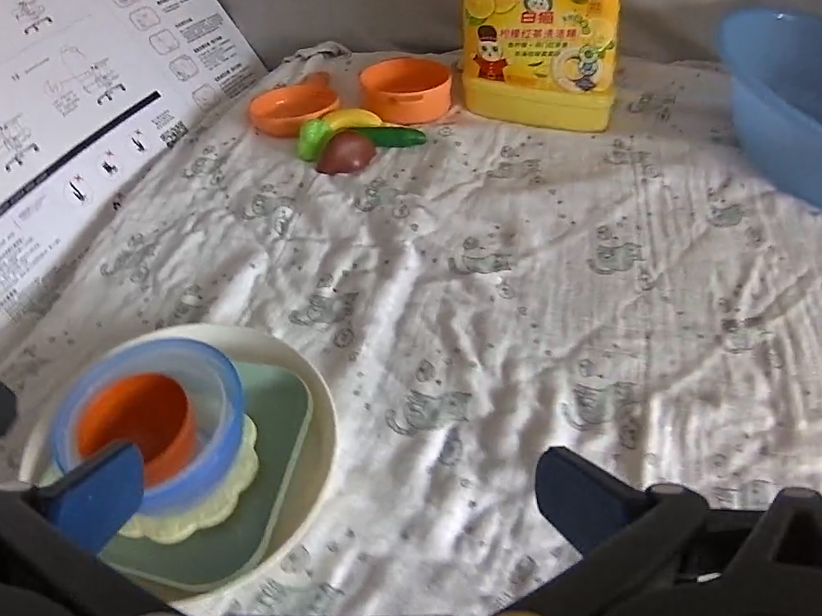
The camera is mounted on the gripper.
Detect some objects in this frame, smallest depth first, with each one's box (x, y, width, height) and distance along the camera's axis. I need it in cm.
- cream scalloped plate: [20, 323, 317, 280], 28.8 cm
- blue plastic bowl: [50, 338, 195, 179], 30.3 cm
- orange bowl: [75, 374, 121, 114], 31.0 cm
- green square plate: [100, 362, 211, 231], 33.6 cm
- brown toy vegetable: [316, 129, 61, 45], 51.6 cm
- green toy vegetable: [296, 119, 38, 43], 53.0 cm
- green toy vegetable: [358, 126, 69, 22], 53.8 cm
- orange bowl: [359, 57, 93, 68], 61.4 cm
- orange bowl: [248, 72, 93, 66], 61.6 cm

